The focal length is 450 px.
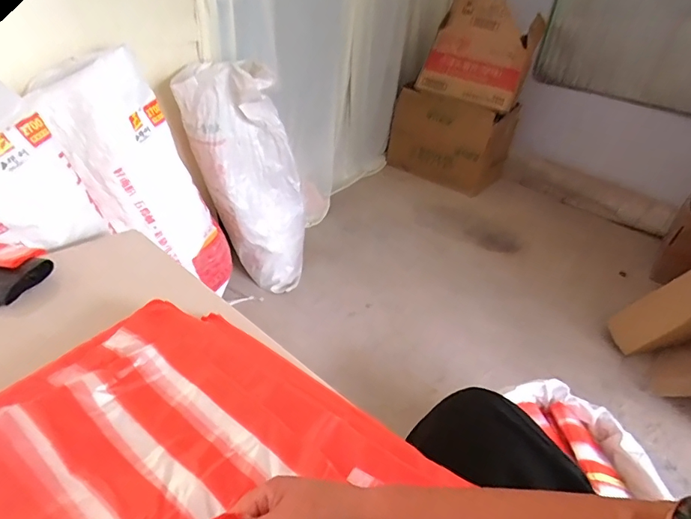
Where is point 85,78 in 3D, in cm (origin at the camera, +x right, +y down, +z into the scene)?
(-53.3, -37.0, 91.7)

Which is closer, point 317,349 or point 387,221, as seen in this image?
point 317,349

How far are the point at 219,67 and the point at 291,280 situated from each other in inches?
27.00

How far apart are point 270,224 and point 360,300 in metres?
0.42

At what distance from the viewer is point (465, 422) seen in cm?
62.4

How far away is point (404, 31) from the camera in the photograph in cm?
213.1

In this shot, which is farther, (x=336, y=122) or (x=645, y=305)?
(x=336, y=122)

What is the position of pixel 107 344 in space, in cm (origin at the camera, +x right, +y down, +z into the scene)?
(-30.9, 11.1, 58.3)

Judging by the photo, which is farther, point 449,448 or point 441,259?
point 441,259

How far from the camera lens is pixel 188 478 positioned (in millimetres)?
478

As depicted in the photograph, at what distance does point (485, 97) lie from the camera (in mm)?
1960

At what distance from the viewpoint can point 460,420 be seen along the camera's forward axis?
62.9cm

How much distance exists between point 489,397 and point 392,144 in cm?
232.4

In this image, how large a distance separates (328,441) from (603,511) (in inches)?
11.21

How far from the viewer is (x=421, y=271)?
1.78 metres

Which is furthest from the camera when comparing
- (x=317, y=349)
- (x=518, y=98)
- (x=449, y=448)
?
(x=518, y=98)

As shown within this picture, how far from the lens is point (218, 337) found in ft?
2.17

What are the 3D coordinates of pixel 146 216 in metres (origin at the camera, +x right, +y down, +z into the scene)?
(-0.482, -0.104, 1.085)

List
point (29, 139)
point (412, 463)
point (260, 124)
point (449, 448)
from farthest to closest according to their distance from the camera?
point (260, 124), point (29, 139), point (449, 448), point (412, 463)

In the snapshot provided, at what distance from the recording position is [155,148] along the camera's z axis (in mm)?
1063

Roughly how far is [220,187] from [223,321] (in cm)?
69.1

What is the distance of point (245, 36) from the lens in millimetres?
1458

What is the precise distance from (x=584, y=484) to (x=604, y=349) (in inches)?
44.87
